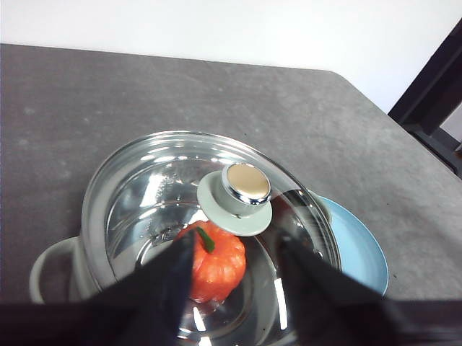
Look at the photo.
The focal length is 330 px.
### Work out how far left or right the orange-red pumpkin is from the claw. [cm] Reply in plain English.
For the orange-red pumpkin: 1.9 cm left.

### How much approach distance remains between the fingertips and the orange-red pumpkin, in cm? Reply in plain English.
14.8 cm.

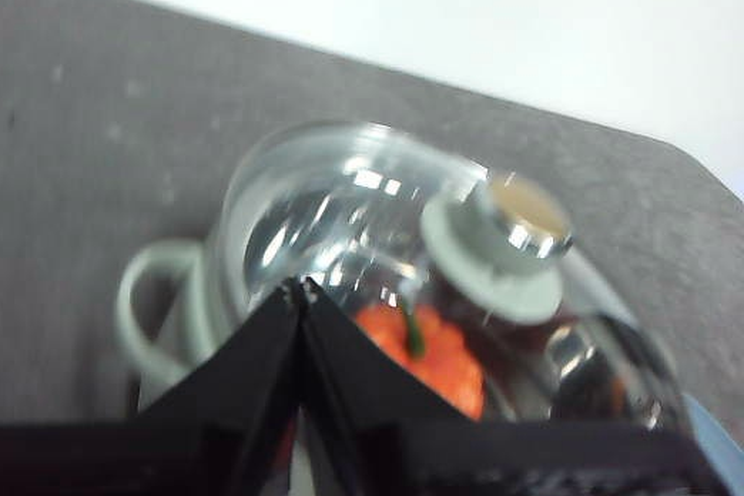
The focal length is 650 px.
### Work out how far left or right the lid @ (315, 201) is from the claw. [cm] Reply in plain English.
For the lid @ (315, 201): 1.0 cm right.

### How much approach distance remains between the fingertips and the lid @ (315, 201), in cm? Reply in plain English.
22.5 cm.

